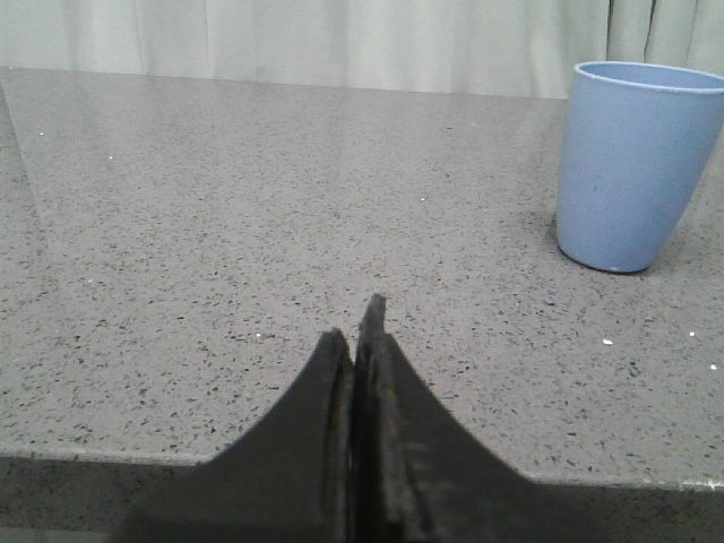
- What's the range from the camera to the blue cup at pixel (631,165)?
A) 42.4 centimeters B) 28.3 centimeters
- B)
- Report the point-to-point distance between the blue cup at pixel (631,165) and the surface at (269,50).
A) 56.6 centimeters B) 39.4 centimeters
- A)
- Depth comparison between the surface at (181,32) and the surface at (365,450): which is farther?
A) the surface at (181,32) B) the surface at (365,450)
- A)
